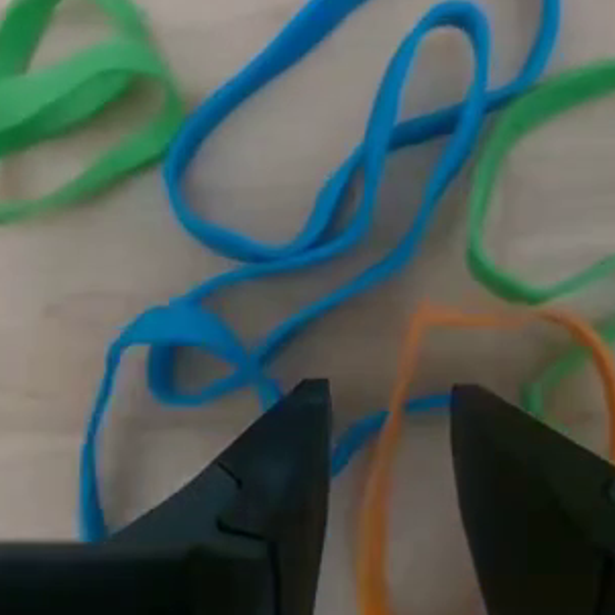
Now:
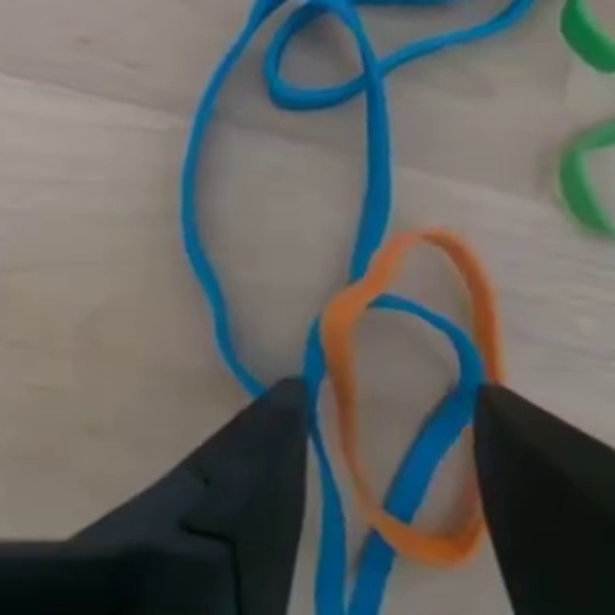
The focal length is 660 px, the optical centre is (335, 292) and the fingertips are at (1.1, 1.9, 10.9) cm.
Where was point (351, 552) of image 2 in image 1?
out of view
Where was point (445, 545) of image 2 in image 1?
out of view
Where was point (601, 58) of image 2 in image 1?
[513, 294]
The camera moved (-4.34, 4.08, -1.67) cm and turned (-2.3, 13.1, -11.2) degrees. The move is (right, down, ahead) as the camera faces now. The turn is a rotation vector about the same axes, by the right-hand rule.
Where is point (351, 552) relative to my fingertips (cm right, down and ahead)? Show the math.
Same point in image 1: out of view, so can't triangulate
Depth ≈ 13.6 cm
Right of the camera = (x - centre x) * depth / focal length = (351 - 335) * 13.6 / 660 = 0.3 cm
Down from the camera = (y - centre y) * depth / focal length = (552 - 292) * 13.6 / 660 = 5.4 cm
From the fingertips = (right, down, depth) - fingertips = (0.3, 5.4, 13.6) - (1.1, 1.9, 10.9) = (-0.8, 3.5, 2.7) cm
Between the fingers? no
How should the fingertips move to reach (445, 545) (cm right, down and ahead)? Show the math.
Same point in image 1: out of view, so can't triangulate
Depth ≈ 14.0 cm
Right of the camera = (x - centre x) * depth / focal length = (445 - 335) * 14.0 / 660 = 2.3 cm
Down from the camera = (y - centre y) * depth / focal length = (545 - 292) * 14.0 / 660 = 5.4 cm
From the fingertips = (right, down, depth) - fingertips = (2.3, 5.4, 14.0) - (1.1, 1.9, 10.9) = (1.2, 3.5, 3.1) cm
Between the fingers? no
